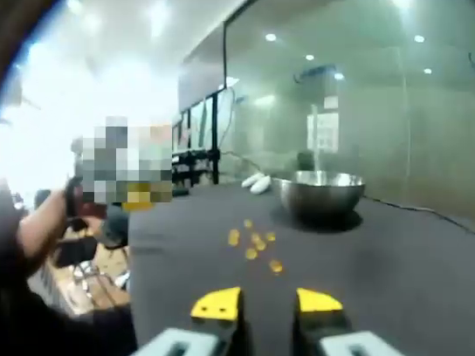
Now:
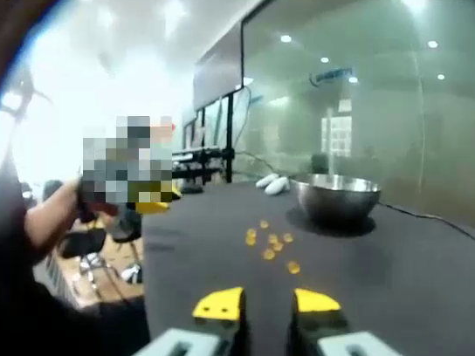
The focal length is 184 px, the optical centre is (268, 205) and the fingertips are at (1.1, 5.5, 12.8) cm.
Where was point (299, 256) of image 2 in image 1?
[283, 254]
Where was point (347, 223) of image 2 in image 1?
[332, 219]
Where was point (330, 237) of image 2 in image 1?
[315, 234]
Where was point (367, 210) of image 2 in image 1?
[352, 205]
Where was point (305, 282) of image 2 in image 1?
[292, 280]
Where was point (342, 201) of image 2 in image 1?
[327, 196]
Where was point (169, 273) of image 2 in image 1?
[157, 276]
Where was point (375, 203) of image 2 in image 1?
[359, 197]
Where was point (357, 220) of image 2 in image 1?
[341, 215]
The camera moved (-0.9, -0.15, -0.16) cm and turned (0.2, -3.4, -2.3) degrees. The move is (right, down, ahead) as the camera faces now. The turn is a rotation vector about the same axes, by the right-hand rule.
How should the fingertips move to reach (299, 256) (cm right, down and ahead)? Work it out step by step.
In image 1: (283, 254)
Lens distortion: small
With the camera's turn undone = (283, 254) rotated by (-0.2, 3.4, 2.3) degrees = (292, 256)
Disparity in x = 292 - 299 = -7 px, too small to triangulate
Depth ≈ 25.7 cm
Right of the camera ≈ 4.5 cm
Down from the camera ≈ 7.4 cm
Offset = (right, down, depth) - fingertips = (4.5, 7.4, 25.7) - (1.1, 5.5, 12.8) = (3.4, 1.9, 12.9) cm
If I closed now, would that point be between the fingertips? no
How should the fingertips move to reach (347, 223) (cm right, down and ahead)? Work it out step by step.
In image 1: (332, 219)
Lens distortion: small
With the camera's turn undone = (332, 219) rotated by (-0.2, 3.4, 2.3) degrees = (344, 223)
Disparity in x = 344 - 347 = -3 px, too small to triangulate
Depth ≈ 31.9 cm
Right of the camera ≈ 14.8 cm
Down from the camera ≈ 3.4 cm
Offset = (right, down, depth) - fingertips = (14.8, 3.4, 31.9) - (1.1, 5.5, 12.8) = (13.7, -2.1, 19.1) cm
If I closed now, would that point be between the fingertips? no
